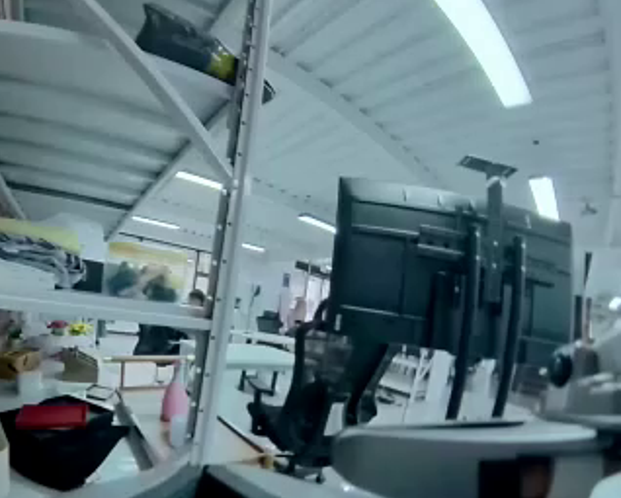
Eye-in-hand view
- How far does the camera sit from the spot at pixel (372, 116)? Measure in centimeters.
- 279.6 centimeters, roughly.
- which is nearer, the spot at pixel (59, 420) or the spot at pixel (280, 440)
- Closer: the spot at pixel (59, 420)
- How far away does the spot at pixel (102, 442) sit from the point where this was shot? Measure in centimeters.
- It's about 46.9 centimeters away.
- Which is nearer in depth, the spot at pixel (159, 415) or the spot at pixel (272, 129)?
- The spot at pixel (159, 415), it seems.
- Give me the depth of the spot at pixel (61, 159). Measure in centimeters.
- It's about 68.0 centimeters away.
